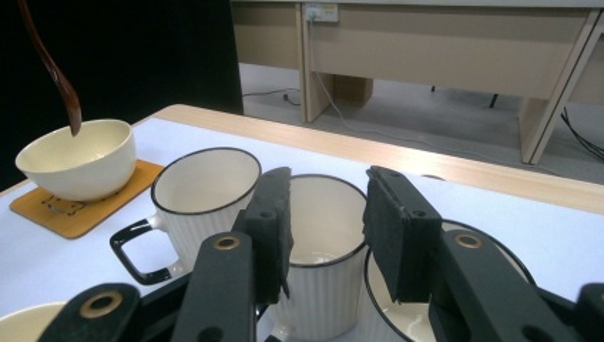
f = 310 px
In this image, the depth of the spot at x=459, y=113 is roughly 1.97 m.
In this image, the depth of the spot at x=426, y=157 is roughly 0.45 m.
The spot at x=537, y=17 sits 1.18 m from the camera.
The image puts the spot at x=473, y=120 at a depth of 1.89 m.
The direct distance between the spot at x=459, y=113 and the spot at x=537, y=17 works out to 0.82 m.
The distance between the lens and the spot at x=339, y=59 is 1.64 m.
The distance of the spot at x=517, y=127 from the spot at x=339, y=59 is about 1.12 m.
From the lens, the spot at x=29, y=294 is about 0.28 m away.
